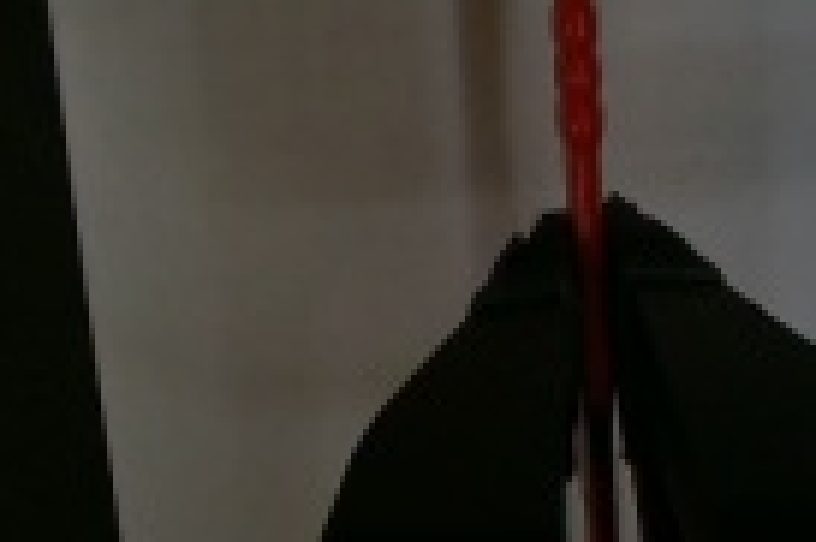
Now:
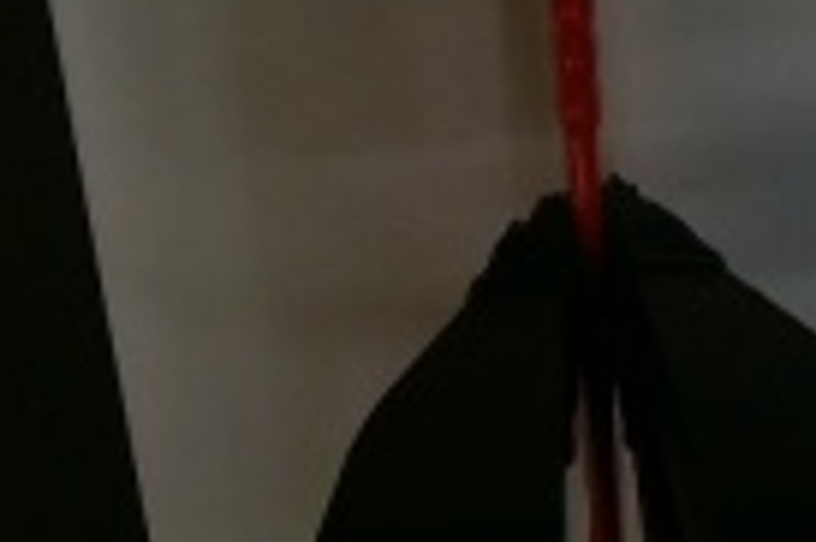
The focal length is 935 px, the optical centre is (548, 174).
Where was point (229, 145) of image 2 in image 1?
[203, 149]
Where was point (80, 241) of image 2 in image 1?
[69, 238]
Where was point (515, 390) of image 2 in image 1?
on the gripper
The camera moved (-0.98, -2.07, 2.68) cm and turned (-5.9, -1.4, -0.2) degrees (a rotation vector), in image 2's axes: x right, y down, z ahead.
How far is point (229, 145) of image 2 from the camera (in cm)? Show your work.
In image 1: (203, 149)
Lens distortion: small
Without the rotation = (203, 149) rotated by (5.9, 1.4, 0.2) degrees = (226, 52)
Parallax in y = 52 − 145 = -93 px
Pixels from centre = 52 − 174 = -122 px
Depth = (focal length × move down − pixels from centre × move ahead) / parallax = (935 × (-2.07) − (-122) × 2.68) / (-93) = (-1935.45 − (-326.96)) / (-93) = -1608.49 / (-93) = 17.3 cm
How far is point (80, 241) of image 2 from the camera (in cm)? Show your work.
In image 1: (69, 238)
Lens distortion: small, but non-square pixels can throw off triangulation
Estimated depth ≈ 18.0 cm
